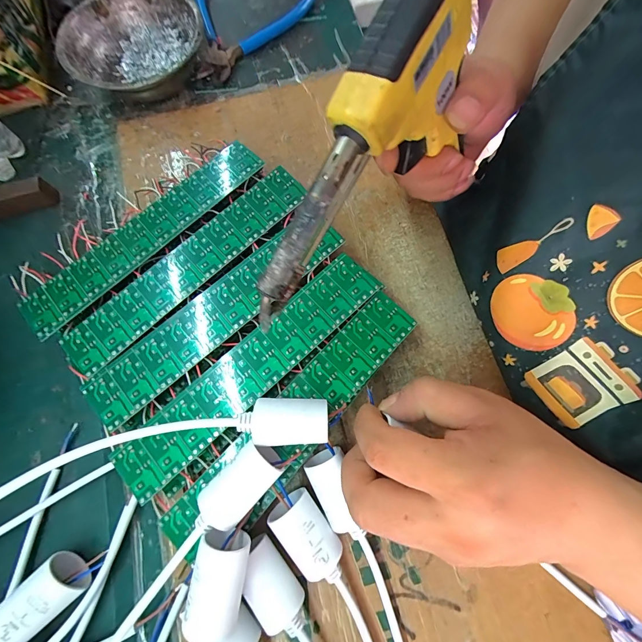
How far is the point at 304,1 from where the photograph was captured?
33.5 centimetres

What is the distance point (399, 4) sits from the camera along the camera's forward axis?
13.3cm

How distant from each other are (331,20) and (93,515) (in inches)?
19.74

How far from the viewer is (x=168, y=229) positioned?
0.801 ft

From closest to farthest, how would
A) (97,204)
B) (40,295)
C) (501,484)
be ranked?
(501,484)
(40,295)
(97,204)

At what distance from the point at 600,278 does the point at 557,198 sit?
52mm

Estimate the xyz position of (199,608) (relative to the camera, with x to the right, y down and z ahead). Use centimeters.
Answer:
(-6.1, 14.5, 16.8)

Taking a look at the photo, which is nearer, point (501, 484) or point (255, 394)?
point (501, 484)

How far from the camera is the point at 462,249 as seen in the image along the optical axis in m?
0.25

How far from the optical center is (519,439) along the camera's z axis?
0.15m

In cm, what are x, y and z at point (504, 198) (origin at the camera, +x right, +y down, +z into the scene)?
(13.0, -8.7, 21.9)

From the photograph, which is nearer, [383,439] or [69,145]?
[383,439]

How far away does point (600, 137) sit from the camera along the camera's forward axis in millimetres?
160

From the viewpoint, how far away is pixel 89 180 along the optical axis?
30.0 cm

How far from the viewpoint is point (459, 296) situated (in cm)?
25.4

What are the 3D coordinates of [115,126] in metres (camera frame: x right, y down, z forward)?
(-0.196, -0.187, 0.312)

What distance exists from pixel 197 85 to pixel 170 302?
0.24 meters

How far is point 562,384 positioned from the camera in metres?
0.20

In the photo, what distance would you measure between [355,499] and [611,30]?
0.26m

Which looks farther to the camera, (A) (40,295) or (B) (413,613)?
(A) (40,295)

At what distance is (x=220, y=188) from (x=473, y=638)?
0.35 m

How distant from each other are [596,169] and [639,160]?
0.055 ft

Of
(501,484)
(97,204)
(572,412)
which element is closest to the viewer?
(501,484)
